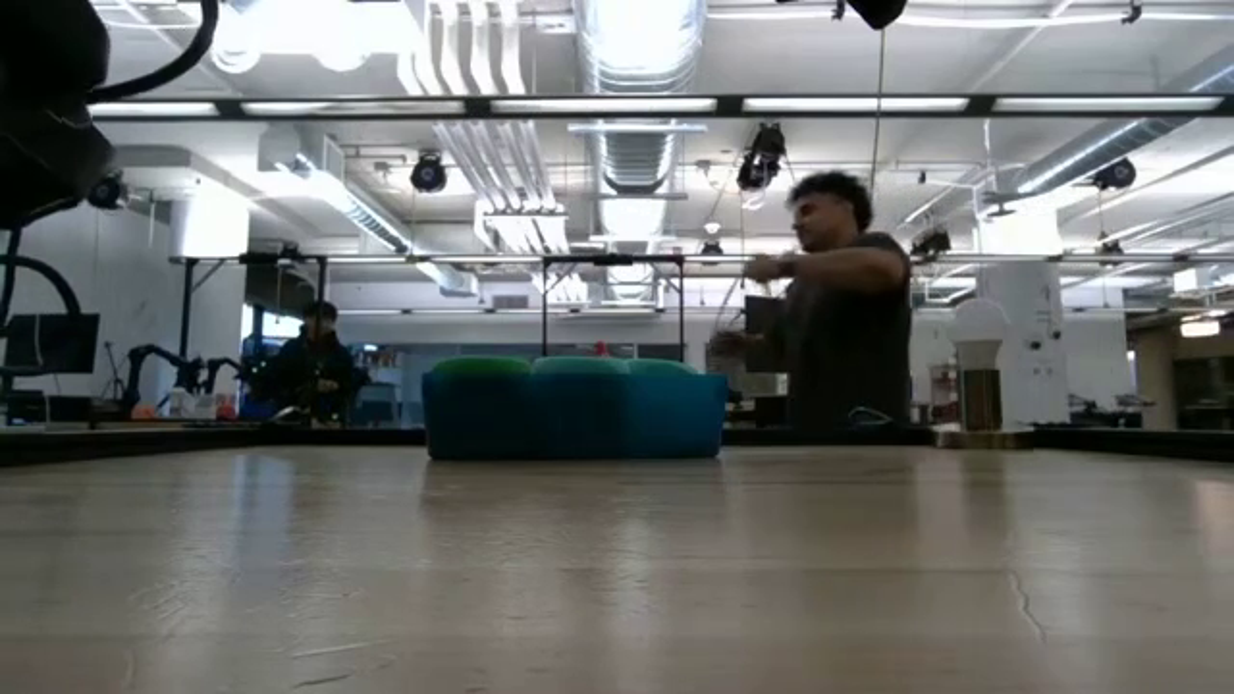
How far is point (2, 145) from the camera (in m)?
0.223
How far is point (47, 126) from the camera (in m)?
0.229
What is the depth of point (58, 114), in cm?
23.5
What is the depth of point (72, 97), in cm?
18.4
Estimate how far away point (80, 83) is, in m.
0.180
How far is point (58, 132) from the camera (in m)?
0.233
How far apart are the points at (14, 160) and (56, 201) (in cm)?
1.9
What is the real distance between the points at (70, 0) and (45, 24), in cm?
1.4
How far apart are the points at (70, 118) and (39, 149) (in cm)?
2.1
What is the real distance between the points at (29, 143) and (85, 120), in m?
0.028
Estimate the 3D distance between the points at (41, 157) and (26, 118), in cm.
1.3
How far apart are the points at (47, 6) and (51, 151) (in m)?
0.085
